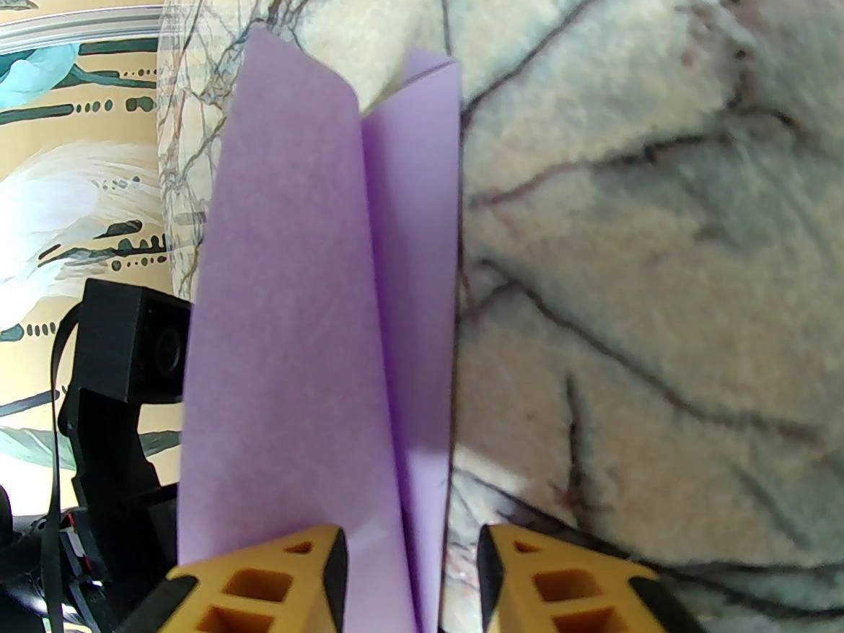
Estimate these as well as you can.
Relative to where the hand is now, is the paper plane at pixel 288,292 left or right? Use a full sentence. In this image, the paper plane at pixel 288,292 sits on the gripper's left.
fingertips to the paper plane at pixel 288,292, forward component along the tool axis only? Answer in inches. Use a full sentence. The paper plane at pixel 288,292 lies ahead of the gripper tips, along the gripper axis, by 0.8 in.
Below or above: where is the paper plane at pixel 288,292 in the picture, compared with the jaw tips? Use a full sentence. In the picture, the paper plane at pixel 288,292 is above the jaw tips.
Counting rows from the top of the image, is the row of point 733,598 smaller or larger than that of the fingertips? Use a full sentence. The row number is larger for point 733,598.
